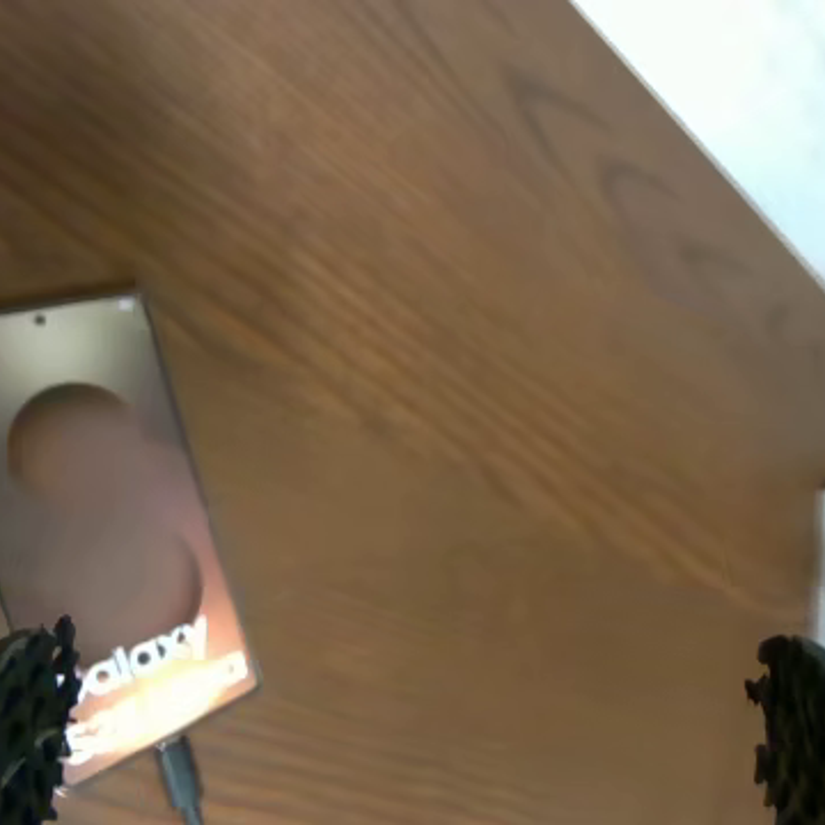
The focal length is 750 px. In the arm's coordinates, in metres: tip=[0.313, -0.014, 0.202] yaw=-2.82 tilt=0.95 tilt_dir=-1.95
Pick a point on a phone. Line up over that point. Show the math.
Phone: at (49, 381)
Spot straight below the gripper: (13, 608)
Offset right in the image ≈ 0.001 m
Offset up in the image ≈ 0.077 m
Image right, in the arm's axes = (cos(yaw), sin(yaw)) = (cos(-2.82), sin(-2.82)) = (-0.949, -0.316)
Image up, in the arm's axes = (-sin(yaw), cos(yaw)) = (0.316, -0.949)
Move = offset right · image right + offset up · image up = 0.001 · (-0.949, -0.316) + 0.077 · (0.316, -0.949) = (0.023, -0.073) m
Goal = tip + move = (0.313, -0.014) + (0.023, -0.073) = (0.336, -0.087) m
Distance to move = √(0.023² + (-0.073)²) = 0.077 m
Lined up to begin with (within 0.02 m)? 0.077 ≥ 0.02, so no
